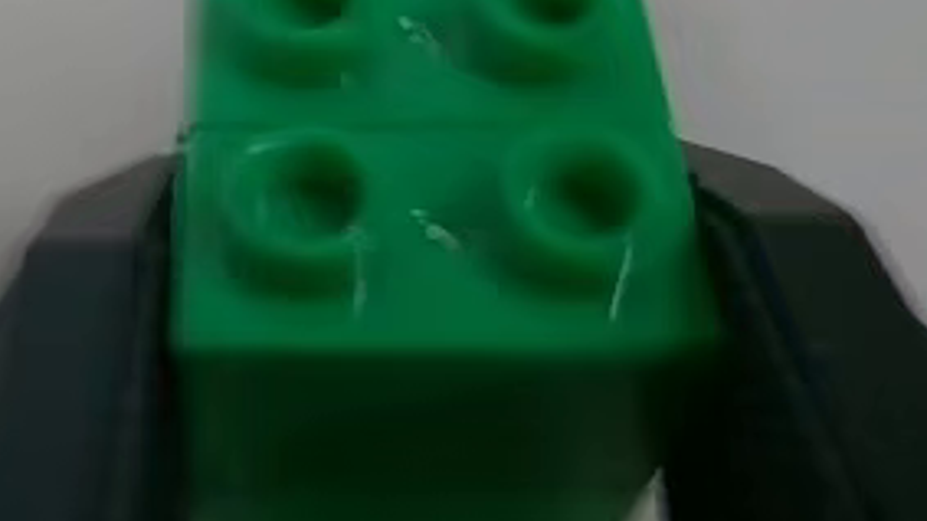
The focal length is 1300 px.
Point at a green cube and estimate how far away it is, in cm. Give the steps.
Pixel: (443, 326)
Endpoints: (175, 267), (699, 267)
Size in the image = 699 - 175 = 524 px
Real size ~ 3.1 cm
Distance = focal length * real size / size in the image = 1300 * 3.1 / 524 = 7.7 cm
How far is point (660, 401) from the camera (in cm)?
7.9
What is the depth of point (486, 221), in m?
0.08
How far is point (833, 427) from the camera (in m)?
0.06
